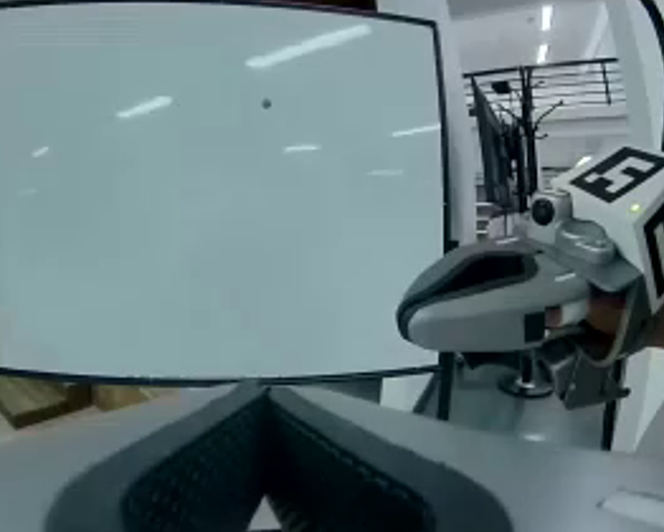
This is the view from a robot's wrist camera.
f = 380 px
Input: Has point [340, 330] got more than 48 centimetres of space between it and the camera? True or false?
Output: true
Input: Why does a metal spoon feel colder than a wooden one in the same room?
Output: Metal conducts heat away from your hand faster than wood does, so it feels colder even at the same temperature.
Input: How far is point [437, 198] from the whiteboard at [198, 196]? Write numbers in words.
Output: fifty-seven centimetres
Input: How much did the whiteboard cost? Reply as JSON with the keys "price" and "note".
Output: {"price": null, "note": "The photo can't show what the whiteboard cost."}
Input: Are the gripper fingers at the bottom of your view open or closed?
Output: Closed, with the tips together.
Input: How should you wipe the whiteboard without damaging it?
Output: Use a soft, clean cloth or eraser with light, even pressure, keeping hard gripper parts off the surface.
